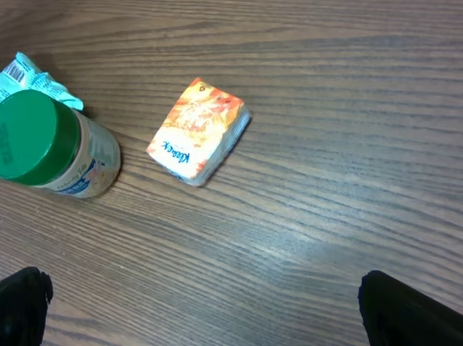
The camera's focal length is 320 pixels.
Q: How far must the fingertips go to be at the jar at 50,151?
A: 16.2 centimetres
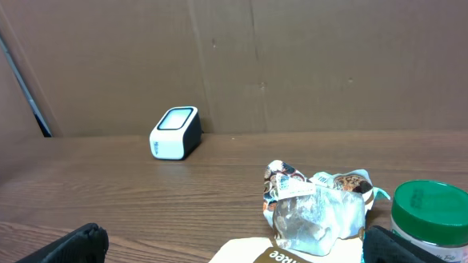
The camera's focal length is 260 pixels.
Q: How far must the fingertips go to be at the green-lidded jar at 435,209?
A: 21.9 centimetres
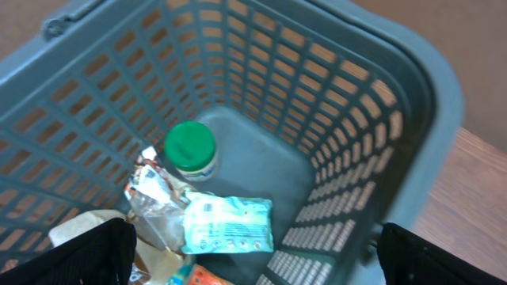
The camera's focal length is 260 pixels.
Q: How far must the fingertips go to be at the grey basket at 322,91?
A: 22.9 centimetres
